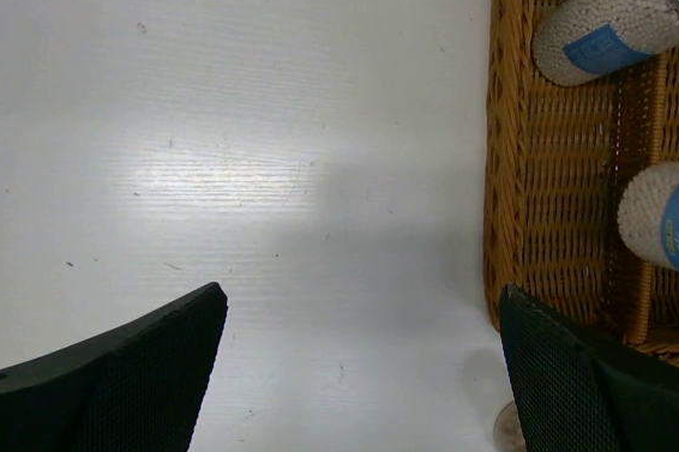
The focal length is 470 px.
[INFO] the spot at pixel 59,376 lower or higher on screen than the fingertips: lower
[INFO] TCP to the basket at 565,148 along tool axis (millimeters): 201
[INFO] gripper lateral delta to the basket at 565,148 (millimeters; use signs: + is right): 148
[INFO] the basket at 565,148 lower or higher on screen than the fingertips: higher
